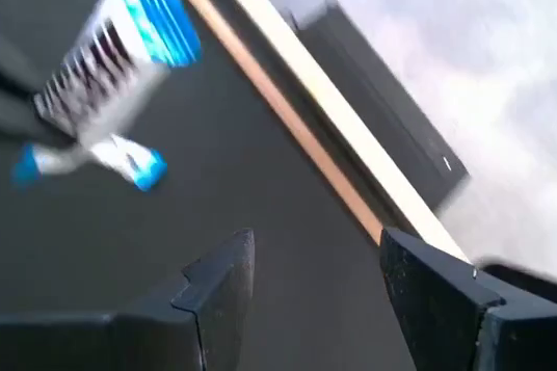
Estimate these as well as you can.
### What translation of the gripper, in its own frame, lands the fingertips on the crinkly blue-and-white candy at (136, 42), in m? Leave out the unit. Positive means right and down and forward.
(-0.050, -0.060, -0.003)

